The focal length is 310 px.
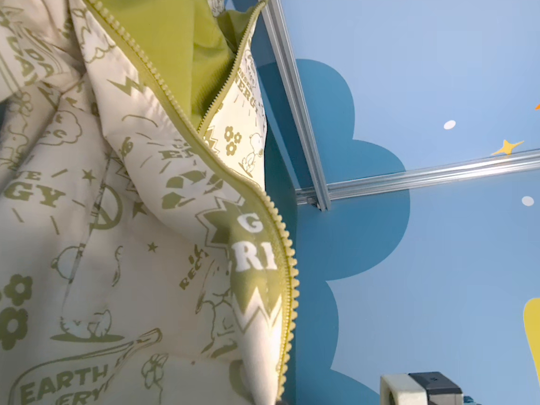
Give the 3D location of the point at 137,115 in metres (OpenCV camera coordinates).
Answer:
(-0.080, -0.048, 0.195)

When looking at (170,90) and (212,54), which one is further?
(212,54)

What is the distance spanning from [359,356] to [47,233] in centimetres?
74.5

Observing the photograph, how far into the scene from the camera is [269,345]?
0.297ft

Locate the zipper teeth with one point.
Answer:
(293, 276)

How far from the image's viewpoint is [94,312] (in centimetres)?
16.5

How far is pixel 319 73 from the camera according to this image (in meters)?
0.663

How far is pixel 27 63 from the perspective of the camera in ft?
0.512

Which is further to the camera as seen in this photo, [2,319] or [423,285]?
[423,285]

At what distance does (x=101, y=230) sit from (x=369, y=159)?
78.3 centimetres

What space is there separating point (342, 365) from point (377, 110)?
1.843 ft

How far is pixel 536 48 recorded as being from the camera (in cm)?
59.9

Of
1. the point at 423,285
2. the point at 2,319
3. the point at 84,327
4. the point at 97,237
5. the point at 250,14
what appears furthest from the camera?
the point at 423,285

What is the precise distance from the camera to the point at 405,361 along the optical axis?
2.301 ft

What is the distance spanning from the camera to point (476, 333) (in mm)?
686

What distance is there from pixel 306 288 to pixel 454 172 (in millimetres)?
488

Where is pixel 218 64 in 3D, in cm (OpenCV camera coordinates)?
(-5.4, -13.1, 34.1)

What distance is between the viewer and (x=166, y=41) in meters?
0.215
